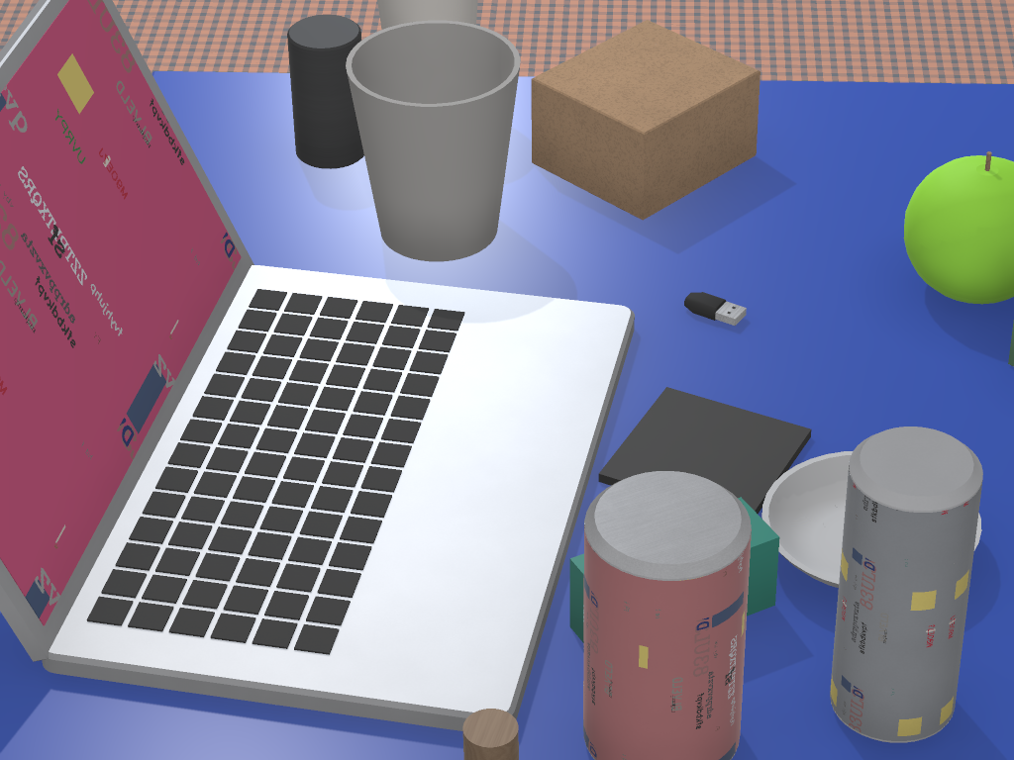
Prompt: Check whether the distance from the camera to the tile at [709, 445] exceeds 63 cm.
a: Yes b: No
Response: a

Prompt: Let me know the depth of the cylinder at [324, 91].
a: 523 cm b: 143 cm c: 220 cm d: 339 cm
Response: b

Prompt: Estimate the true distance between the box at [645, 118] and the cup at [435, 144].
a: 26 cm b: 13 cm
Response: b

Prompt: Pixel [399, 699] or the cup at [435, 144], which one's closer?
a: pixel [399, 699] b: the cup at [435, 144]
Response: a

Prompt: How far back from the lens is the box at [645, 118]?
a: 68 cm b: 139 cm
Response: b

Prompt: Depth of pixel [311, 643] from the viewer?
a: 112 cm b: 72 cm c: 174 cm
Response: a

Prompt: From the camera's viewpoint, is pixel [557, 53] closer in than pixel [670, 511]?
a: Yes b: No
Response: b

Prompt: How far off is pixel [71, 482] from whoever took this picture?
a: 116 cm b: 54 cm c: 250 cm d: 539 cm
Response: a

